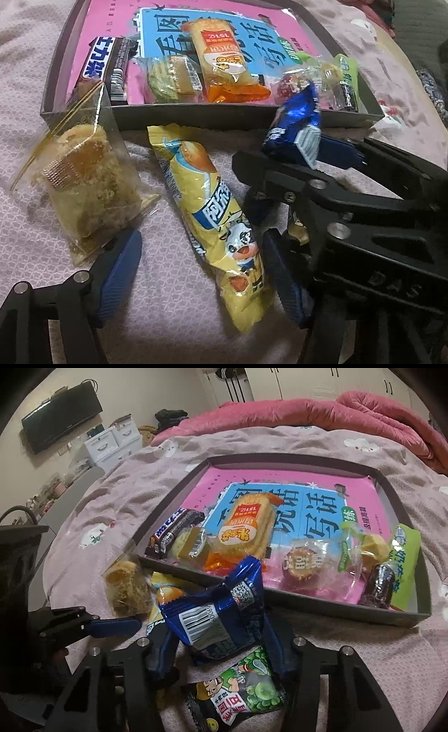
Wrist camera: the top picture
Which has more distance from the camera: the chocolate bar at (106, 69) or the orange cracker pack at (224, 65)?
the orange cracker pack
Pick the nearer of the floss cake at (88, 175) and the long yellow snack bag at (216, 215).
the floss cake
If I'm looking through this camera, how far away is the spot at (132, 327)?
3.5 inches
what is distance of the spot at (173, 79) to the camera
4.7 inches
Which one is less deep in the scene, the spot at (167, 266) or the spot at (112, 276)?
the spot at (112, 276)
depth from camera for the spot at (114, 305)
2.8 inches
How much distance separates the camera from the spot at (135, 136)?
4.6 inches
